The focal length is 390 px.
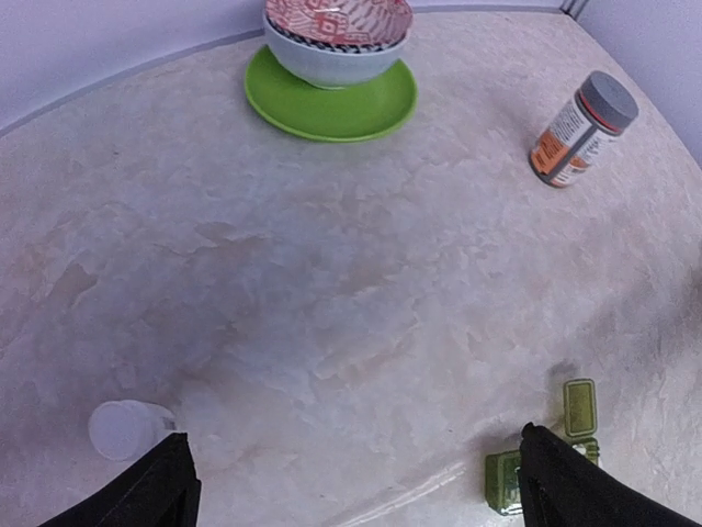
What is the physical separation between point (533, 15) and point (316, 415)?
62.9cm

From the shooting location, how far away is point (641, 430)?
0.24m

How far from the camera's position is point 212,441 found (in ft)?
0.67

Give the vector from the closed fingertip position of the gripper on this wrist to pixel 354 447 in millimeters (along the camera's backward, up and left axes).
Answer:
(-122, -59, 0)

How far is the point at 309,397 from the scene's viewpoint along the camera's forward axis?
0.22 metres

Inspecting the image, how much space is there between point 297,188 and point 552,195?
0.23 meters

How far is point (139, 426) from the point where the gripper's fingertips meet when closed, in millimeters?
116

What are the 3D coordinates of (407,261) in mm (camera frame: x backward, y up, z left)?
(-269, 2, -39)

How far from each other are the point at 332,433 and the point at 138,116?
11.53 inches

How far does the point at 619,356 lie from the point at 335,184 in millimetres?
276

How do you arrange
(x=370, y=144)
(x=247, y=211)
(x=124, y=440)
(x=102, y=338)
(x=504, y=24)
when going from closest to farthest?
(x=124, y=440)
(x=102, y=338)
(x=247, y=211)
(x=370, y=144)
(x=504, y=24)

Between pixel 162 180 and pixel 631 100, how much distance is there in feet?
1.24

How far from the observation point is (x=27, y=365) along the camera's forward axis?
194 millimetres

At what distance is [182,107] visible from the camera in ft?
0.96

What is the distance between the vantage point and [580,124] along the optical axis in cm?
25.9

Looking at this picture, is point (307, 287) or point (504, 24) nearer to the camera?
point (307, 287)

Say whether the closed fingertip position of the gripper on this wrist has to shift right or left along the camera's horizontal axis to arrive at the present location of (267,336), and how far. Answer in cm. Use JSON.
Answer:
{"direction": "left", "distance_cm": 5.4}

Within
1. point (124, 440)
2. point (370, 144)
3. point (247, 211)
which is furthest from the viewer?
point (370, 144)

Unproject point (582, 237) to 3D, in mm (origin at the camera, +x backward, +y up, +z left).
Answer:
(-310, 24, -210)

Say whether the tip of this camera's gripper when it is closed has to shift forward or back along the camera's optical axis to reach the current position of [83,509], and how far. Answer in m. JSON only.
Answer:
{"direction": "back", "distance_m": 0.042}

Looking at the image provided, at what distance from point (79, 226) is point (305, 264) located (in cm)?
17.5

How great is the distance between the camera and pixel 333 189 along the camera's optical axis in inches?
11.12

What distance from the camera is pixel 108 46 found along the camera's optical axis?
11.34 inches

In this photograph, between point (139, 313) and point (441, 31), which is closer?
point (139, 313)

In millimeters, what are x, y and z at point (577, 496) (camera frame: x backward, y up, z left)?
(-62, -49, -48)

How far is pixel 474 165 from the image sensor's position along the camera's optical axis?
12.48 inches

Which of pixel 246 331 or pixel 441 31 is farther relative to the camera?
pixel 441 31
